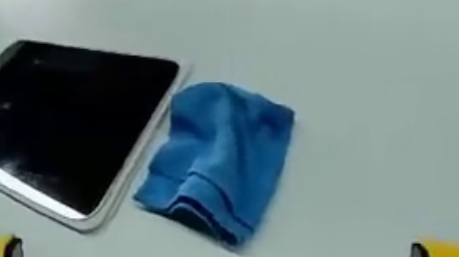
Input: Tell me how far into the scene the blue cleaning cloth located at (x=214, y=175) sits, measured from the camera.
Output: From the lens, the blue cleaning cloth located at (x=214, y=175) is about 19.3 centimetres away.
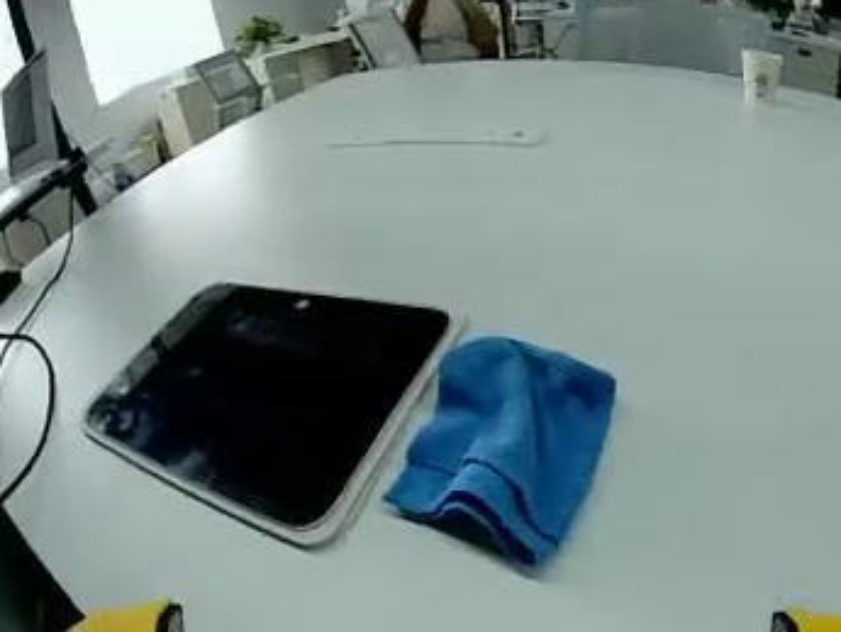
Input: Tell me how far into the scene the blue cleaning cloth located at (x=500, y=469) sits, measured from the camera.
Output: From the lens, the blue cleaning cloth located at (x=500, y=469) is about 19.1 centimetres away.
